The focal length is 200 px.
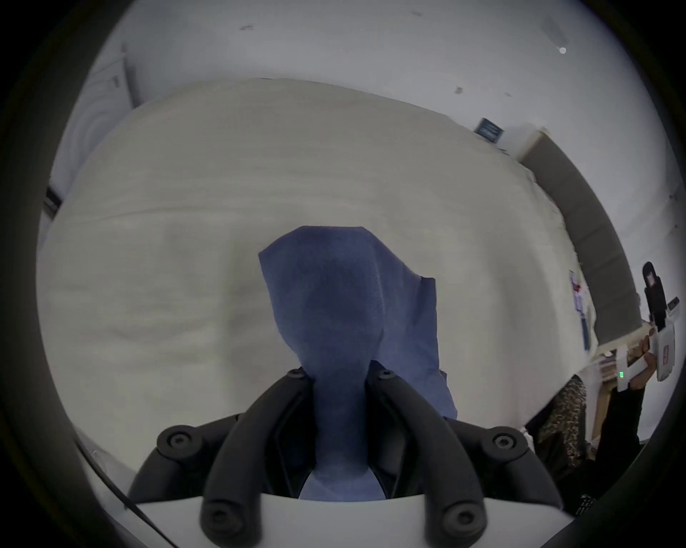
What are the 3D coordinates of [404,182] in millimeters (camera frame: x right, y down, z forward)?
(118, -178, 354)

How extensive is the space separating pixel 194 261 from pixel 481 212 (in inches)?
22.12

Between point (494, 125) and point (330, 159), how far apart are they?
3.767 ft

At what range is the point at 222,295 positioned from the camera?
0.21 meters

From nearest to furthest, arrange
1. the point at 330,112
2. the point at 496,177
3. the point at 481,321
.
the point at 481,321
the point at 330,112
the point at 496,177

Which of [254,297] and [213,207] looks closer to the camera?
[254,297]

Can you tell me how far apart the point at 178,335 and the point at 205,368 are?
52 millimetres

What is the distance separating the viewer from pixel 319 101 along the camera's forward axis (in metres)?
0.46

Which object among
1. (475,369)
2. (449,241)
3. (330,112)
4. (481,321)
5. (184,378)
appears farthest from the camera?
(330,112)

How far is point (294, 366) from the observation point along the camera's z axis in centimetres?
20.0

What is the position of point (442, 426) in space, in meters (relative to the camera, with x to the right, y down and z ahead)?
(0.033, 0.051, 0.050)

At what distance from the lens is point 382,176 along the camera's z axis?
0.35 m

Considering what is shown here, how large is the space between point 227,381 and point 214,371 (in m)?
0.02

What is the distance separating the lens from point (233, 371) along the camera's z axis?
18.2 centimetres

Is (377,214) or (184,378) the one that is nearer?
(184,378)

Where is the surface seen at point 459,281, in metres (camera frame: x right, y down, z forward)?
(0.188, 0.011, 0.295)

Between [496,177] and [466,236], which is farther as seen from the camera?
[496,177]

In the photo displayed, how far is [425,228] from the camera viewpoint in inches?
12.56

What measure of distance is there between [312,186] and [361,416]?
1.003ft

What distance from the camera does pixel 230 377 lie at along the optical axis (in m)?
0.18

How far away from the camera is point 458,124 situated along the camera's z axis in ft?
2.43

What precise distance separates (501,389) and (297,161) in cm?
53.6

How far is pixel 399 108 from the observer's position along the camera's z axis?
0.59 metres
